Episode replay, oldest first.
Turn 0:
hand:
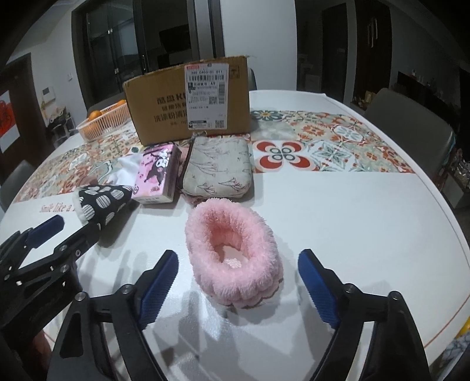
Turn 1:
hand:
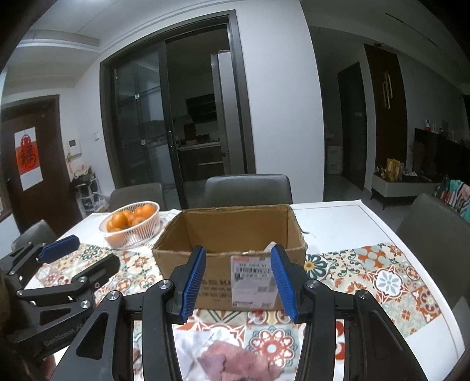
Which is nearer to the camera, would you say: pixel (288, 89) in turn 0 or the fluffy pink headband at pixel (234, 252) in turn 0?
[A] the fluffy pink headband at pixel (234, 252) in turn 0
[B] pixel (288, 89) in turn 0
A
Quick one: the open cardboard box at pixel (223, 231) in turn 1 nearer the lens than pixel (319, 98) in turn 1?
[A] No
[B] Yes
B
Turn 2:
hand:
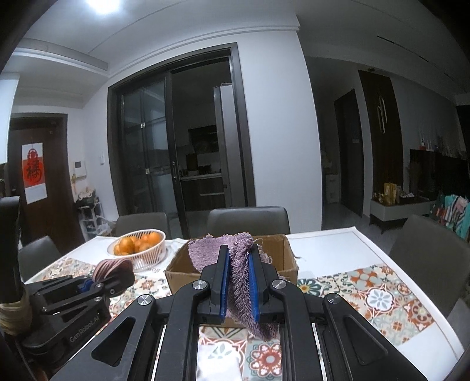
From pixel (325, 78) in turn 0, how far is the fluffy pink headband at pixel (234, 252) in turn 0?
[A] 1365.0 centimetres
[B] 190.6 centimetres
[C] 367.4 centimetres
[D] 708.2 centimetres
C
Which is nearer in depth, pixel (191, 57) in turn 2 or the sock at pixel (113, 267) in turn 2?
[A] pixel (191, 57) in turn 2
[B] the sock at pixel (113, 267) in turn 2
B
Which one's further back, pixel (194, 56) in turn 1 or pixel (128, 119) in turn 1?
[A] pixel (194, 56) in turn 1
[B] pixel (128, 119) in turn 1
A
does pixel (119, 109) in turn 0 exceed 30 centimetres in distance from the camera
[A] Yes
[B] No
A
